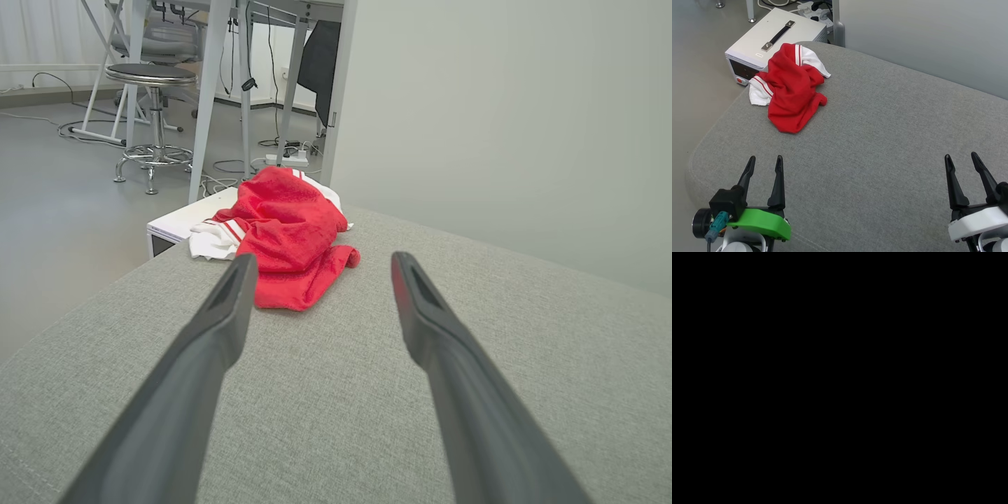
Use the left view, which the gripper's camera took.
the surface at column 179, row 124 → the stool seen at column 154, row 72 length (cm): 114
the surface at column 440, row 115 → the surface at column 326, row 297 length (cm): 52
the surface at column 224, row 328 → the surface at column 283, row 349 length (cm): 22
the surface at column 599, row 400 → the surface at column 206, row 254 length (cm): 39
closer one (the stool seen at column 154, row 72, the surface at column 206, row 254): surface at column 206, row 254
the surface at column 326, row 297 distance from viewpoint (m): 0.35
